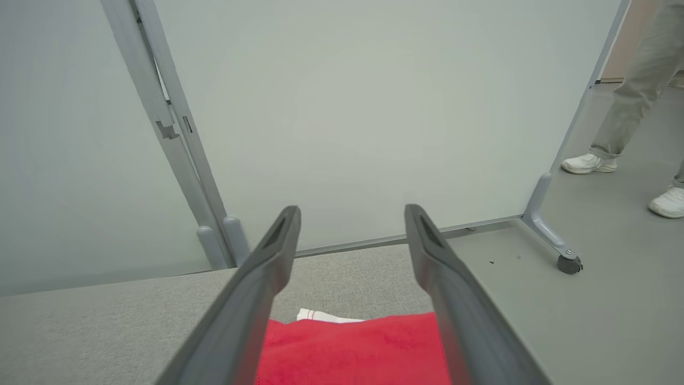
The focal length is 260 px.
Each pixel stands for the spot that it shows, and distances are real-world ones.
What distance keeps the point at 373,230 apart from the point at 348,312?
1.576 feet

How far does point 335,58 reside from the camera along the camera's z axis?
49.6 cm

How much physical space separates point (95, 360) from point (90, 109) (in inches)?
16.93

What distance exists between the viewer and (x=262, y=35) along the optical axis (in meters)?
0.453

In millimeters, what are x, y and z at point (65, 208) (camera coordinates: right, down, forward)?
(-592, 37, 536)

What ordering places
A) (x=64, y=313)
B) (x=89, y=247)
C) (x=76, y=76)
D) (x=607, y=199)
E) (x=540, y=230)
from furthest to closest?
(x=607, y=199)
(x=540, y=230)
(x=89, y=247)
(x=76, y=76)
(x=64, y=313)

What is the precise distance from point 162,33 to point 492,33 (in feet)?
2.014

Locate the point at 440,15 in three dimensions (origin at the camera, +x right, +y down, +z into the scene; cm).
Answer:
(18.5, -33.3, 49.2)

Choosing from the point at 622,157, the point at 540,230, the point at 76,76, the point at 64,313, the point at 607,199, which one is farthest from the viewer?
the point at 622,157

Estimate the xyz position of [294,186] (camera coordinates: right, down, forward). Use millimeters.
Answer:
(-114, -10, 630)

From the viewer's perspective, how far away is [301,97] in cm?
52.1

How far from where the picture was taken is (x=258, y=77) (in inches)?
19.18

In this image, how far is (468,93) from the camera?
588mm

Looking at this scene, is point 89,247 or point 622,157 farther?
point 622,157

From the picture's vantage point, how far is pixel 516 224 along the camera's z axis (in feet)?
3.176

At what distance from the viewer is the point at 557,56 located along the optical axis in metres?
0.581

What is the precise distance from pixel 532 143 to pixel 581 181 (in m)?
0.813

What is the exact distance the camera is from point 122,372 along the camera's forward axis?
233 millimetres

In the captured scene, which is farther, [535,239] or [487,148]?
[535,239]

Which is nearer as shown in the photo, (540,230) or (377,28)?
(377,28)

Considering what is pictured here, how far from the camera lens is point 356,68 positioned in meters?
0.514

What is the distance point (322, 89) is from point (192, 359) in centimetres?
52.4

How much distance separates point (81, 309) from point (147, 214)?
339mm
